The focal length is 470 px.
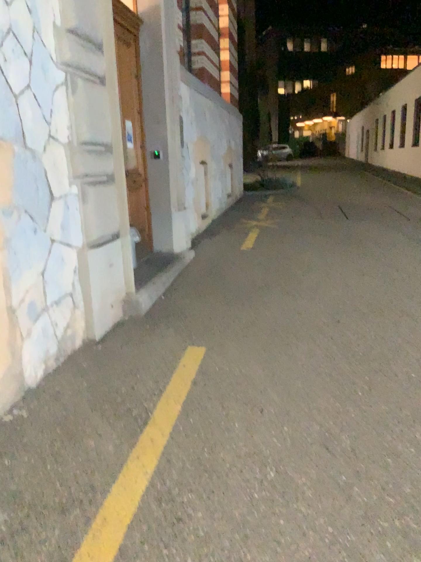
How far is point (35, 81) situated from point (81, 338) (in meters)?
1.83

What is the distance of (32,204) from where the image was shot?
2969 millimetres

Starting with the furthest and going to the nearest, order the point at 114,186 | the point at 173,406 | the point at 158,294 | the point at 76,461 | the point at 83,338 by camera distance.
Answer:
1. the point at 158,294
2. the point at 114,186
3. the point at 83,338
4. the point at 173,406
5. the point at 76,461

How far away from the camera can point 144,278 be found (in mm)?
4938

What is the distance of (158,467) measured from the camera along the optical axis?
7.36 ft

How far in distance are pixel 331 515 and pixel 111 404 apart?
1.39 m

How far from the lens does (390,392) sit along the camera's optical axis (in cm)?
287

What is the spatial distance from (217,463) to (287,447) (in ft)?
1.23

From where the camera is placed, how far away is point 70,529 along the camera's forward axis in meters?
1.88

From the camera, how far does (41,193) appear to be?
306cm

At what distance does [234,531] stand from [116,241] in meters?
2.82

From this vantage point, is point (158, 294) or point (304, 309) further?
point (158, 294)

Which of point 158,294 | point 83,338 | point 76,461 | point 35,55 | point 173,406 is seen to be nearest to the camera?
point 76,461

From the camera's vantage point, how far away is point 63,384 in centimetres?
300

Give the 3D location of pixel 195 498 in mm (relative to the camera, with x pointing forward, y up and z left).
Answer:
(2041, -977, 63)

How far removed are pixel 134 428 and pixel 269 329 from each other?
1.65 metres

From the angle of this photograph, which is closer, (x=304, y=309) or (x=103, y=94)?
(x=103, y=94)

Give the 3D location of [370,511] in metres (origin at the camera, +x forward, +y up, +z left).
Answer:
(1.96, -0.99, -0.68)

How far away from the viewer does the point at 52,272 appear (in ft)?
10.6

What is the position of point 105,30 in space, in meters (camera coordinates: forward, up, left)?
(3.76, 1.96, 0.84)

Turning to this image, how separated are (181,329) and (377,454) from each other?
76.8 inches

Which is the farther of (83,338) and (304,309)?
(304,309)

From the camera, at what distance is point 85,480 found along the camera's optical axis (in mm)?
2141
